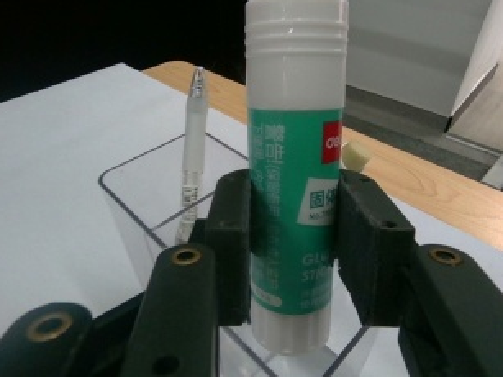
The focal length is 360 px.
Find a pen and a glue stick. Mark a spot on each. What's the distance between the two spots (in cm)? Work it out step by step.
Pen: pixel (197, 97), depth ≈ 18.2 cm
Glue stick: pixel (297, 22), depth ≈ 7.9 cm
Gap in the image plane ≈ 4.1 cm
Depth gap = 18.2 - 7.9 = 10.3 cm
Total distance = sqrt(gap in the image plane^2 + depth gap^2) = sqrt(4.1^2 + 10.3^2) = 11.1 cm
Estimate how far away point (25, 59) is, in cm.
82.0
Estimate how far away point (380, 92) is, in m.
1.590
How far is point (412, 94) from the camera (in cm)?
150.3
